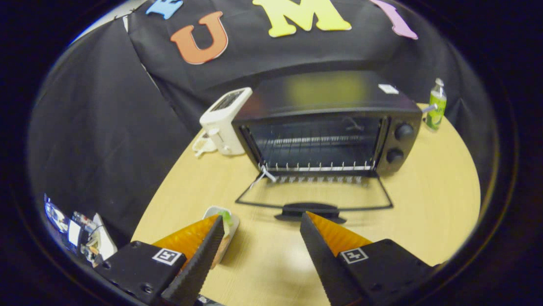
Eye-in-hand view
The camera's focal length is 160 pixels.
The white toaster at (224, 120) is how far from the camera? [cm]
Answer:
37.7 cm
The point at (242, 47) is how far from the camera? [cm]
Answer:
50.5 cm
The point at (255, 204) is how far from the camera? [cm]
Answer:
31.3 cm
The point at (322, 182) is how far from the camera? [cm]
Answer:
33.7 cm
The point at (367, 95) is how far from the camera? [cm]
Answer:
21.9 cm
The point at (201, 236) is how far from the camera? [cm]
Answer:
9.3 cm
